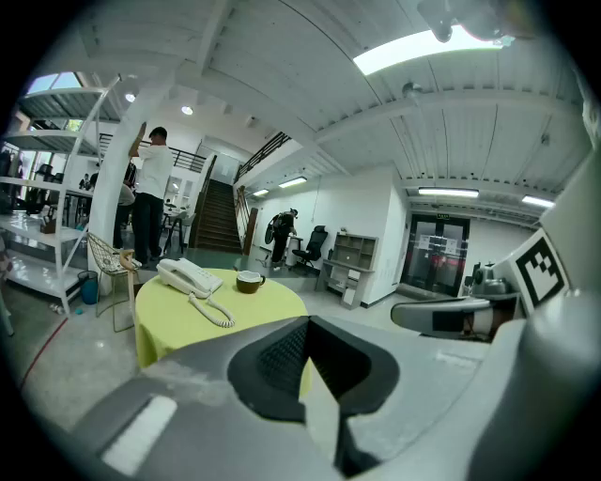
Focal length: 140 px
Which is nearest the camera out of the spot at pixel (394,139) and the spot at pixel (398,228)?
the spot at pixel (394,139)
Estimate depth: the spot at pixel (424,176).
2.27 meters
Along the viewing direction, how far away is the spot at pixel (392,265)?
2.93 meters
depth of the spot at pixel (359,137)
1.94 meters
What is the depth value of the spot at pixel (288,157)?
2.69 meters
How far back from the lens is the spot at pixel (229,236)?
3.73 meters
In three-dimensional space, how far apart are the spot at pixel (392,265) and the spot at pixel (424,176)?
2.09 meters
